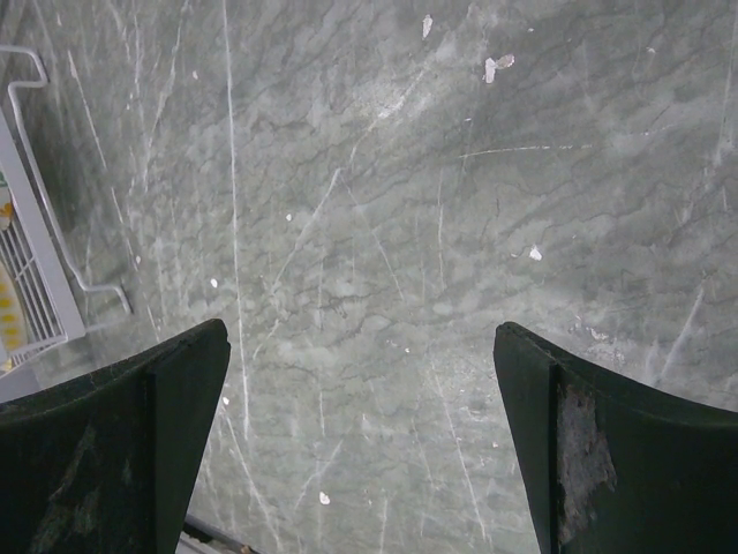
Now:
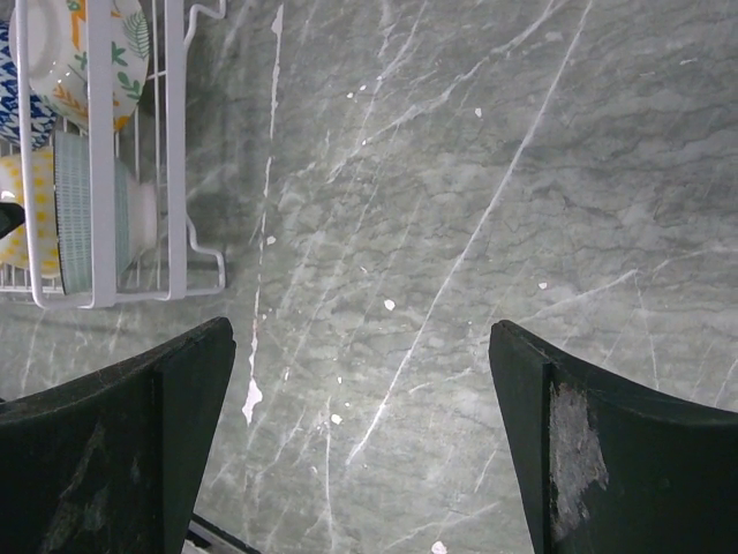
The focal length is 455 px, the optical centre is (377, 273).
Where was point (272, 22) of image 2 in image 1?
[70, 69]
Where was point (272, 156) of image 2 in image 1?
[112, 185]
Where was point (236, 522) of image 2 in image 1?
[212, 514]
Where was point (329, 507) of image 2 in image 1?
[252, 482]
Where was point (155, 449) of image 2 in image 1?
on the gripper
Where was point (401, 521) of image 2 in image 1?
[294, 480]
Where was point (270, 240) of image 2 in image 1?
[138, 259]
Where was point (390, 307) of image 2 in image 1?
[215, 285]
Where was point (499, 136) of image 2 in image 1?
[214, 90]
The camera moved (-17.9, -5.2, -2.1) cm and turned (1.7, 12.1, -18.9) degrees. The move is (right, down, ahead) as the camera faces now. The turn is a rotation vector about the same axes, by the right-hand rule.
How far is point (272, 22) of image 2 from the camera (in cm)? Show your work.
Match in image 1: (70, 69)
Lens distortion: small
Corrected for the turn = (70, 69) rotated by (-1.7, -12.1, 18.9) degrees = (15, -66)
Shift in x = 15 - 272 = -257 px
Pixels from centre = 15 - 377 = -362 px
Depth = (focal length * move right - pixels from centre * move ahead) / shift = (455 * (-17.9) - (-362) * (-2.1)) / (-257) = (-8144.5 - 760.2) / (-257) = -8904.7 / (-257) = 34.6 cm
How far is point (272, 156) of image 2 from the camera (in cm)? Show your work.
Match in image 1: (112, 185)
Lens distortion: small
Corrected for the turn = (112, 185) rotated by (-1.7, -12.1, 18.9) degrees = (19, 76)
Shift in x = 19 - 272 = -253 px
Pixels from centre = 19 - 377 = -358 px
Depth = (focal length * move right - pixels from centre * move ahead) / shift = (455 * (-17.9) - (-358) * (-2.1)) / (-253) = (-8144.5 - 751.8) / (-253) = -8896.3 / (-253) = 35.2 cm
